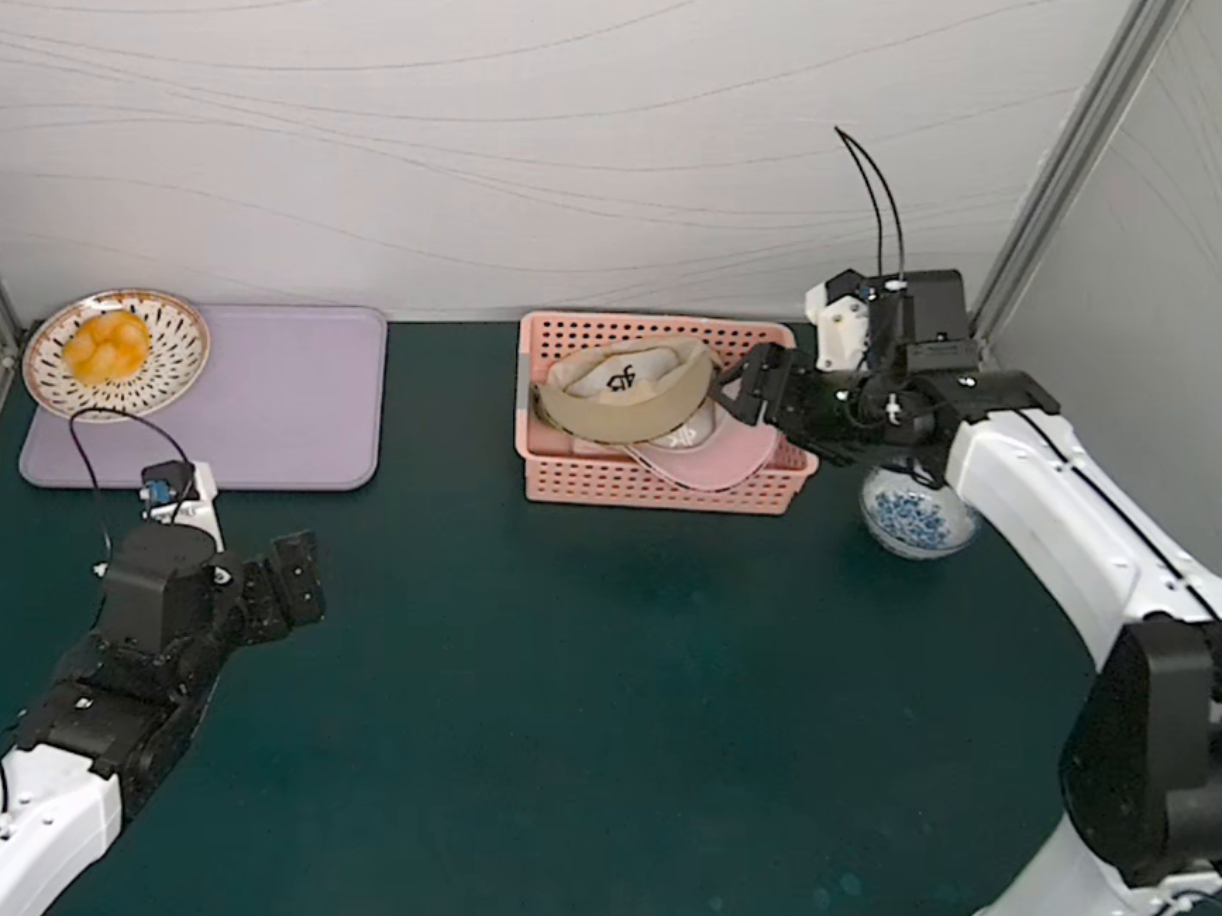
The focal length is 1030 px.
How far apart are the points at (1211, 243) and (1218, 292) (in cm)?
5.2
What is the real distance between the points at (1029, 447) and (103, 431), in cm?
88.6
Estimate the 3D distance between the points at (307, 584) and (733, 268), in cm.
72.0
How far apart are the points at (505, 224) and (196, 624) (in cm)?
65.7
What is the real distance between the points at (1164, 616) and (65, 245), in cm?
105.8
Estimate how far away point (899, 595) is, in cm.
102.9
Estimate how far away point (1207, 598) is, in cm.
49.7
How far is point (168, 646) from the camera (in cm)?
63.0
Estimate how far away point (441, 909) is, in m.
0.831
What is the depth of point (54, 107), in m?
1.027
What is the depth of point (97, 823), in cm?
55.3
